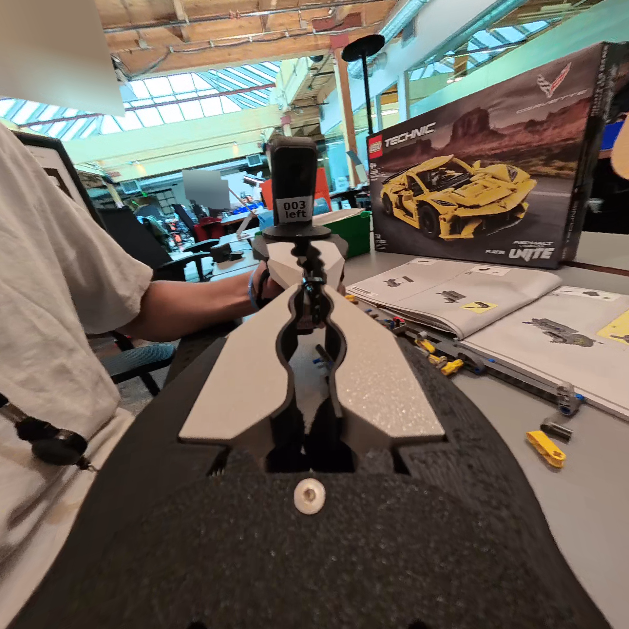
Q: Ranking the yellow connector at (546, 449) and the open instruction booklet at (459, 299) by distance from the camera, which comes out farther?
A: the open instruction booklet
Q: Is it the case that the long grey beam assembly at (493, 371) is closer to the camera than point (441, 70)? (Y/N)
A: Y
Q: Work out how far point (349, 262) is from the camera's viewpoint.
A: approx. 65.9 cm
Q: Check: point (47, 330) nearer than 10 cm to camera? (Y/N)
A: N
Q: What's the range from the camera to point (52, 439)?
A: approx. 20.3 cm
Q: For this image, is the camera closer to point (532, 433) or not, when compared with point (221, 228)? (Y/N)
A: Y
